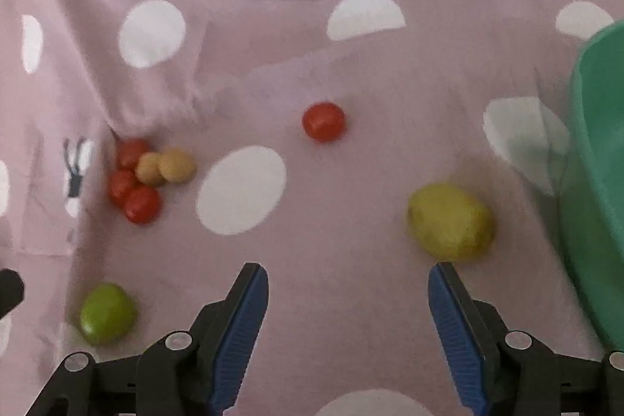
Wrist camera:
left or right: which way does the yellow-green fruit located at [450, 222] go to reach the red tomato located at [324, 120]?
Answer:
left
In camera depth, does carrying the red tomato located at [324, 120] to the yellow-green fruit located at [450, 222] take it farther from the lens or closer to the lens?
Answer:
closer
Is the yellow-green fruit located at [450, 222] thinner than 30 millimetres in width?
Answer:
Nope
